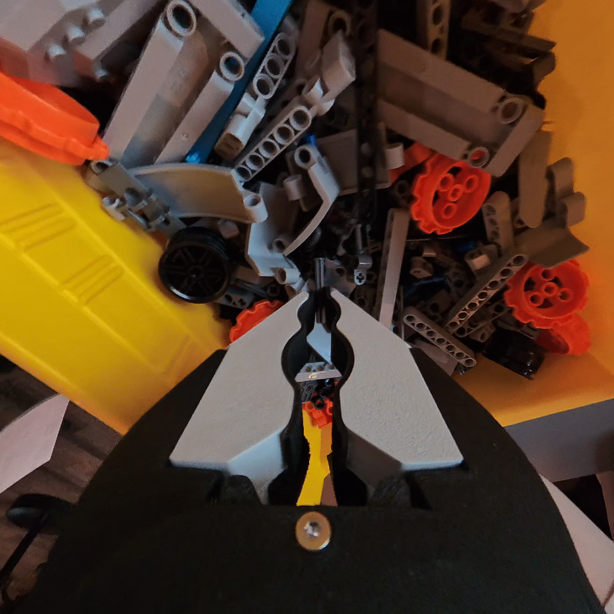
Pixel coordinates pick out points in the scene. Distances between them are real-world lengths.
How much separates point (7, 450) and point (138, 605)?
1.195 metres

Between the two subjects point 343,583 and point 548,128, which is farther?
point 548,128

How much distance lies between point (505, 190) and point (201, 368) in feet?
0.498

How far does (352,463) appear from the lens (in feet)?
0.232

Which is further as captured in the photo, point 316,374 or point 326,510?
point 316,374

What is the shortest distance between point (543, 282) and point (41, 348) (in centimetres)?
21.6

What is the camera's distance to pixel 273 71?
0.366ft

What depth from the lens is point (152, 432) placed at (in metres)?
0.071

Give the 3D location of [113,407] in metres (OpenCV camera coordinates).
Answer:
(-0.070, 0.037, 0.112)

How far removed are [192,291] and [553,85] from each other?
17.5 cm

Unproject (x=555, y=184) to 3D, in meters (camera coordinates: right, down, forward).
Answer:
(0.111, -0.054, 0.133)

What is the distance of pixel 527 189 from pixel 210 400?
15.3 centimetres

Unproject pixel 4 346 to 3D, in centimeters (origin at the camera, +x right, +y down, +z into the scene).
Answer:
(-8.9, 1.2, 9.4)

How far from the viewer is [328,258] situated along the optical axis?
0.157 m

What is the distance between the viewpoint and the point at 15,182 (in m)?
0.112

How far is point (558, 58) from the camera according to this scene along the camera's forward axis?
115 millimetres

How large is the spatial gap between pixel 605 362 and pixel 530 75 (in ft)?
0.513

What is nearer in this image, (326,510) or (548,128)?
(326,510)

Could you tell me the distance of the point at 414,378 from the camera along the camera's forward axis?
8.2cm

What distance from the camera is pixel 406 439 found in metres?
0.066

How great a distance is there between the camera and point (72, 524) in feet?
0.182
